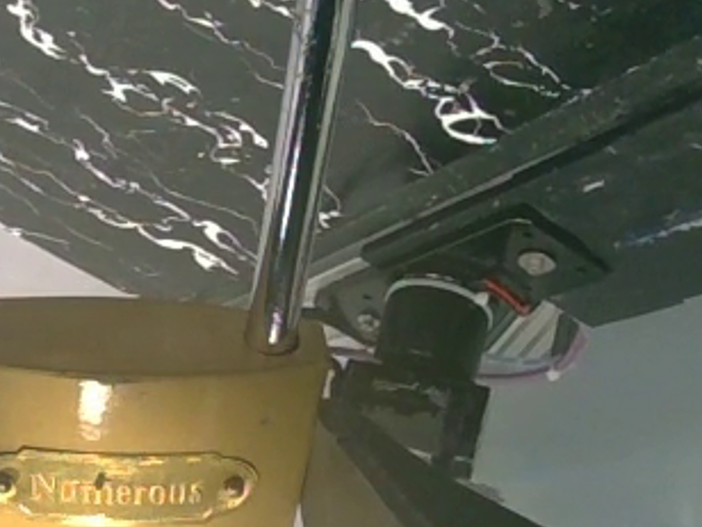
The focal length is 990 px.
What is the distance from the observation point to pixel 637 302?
1.990 feet

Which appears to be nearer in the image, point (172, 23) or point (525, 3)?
point (525, 3)

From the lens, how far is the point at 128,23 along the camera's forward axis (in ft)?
1.61

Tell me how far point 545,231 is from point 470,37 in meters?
0.14

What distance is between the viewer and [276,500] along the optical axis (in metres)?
0.14

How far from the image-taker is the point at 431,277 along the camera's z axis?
24.25 inches

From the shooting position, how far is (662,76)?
0.45 metres

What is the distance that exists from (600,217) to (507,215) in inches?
1.79

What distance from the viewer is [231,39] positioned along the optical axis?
483mm

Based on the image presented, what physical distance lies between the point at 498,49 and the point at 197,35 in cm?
14.2

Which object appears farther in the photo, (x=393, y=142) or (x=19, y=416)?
(x=393, y=142)

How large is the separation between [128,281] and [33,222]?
0.302 feet

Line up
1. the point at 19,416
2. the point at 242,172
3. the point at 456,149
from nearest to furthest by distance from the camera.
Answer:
the point at 19,416
the point at 456,149
the point at 242,172

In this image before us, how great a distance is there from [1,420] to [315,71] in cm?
6.0

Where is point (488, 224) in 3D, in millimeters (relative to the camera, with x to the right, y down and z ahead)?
(70, -20, 567)

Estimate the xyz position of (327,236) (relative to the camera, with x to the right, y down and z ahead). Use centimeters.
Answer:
(-1.8, -1.7, 62.9)

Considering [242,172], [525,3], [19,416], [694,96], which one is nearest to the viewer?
[19,416]

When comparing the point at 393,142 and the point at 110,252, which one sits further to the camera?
the point at 110,252

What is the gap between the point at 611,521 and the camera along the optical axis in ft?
3.09

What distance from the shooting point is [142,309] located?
0.13 meters

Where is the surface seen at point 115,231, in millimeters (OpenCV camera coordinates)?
(-169, -23, 690)

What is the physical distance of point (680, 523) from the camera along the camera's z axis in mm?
895

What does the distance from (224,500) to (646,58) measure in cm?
35.2
